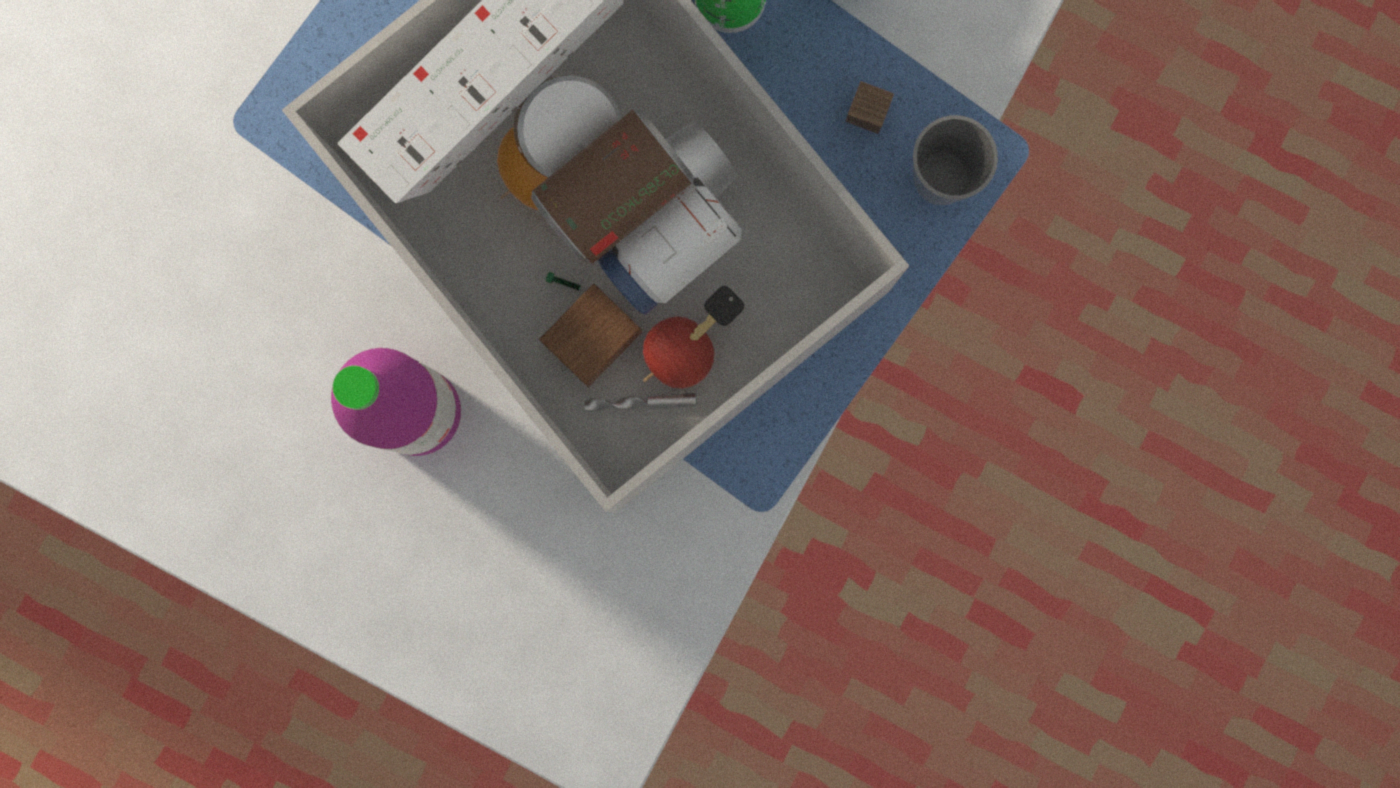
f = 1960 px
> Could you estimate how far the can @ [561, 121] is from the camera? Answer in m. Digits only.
1.56
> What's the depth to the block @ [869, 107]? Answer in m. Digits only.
1.66
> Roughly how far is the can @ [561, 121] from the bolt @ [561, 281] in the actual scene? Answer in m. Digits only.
0.16
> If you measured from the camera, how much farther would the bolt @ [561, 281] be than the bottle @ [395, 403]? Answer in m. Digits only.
0.23
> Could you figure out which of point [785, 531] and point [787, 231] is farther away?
point [785, 531]
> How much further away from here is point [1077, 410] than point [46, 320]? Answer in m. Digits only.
0.89
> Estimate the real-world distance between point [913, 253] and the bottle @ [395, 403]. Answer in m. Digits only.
0.49
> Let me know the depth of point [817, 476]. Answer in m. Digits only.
2.57
